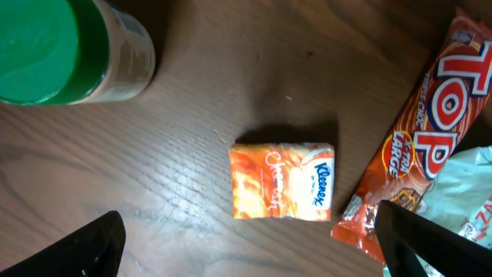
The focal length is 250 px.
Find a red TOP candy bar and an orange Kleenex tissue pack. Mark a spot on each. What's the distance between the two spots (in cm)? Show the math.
Red TOP candy bar: pixel (427, 131), depth ≈ 15.8 cm
Orange Kleenex tissue pack: pixel (282, 181), depth ≈ 16.9 cm
Offset across the image ≈ 9.7 cm
Depth offset = 16.9 − 15.8 = 1.1 cm
Total distance = √(offset across the image² + depth offset²) = √(9.7² + 1.1²) = 9.8 cm
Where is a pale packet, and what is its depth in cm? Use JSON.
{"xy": [465, 191], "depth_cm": 16.1}
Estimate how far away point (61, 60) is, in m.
0.114
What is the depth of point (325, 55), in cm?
18.0
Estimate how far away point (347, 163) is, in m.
0.193
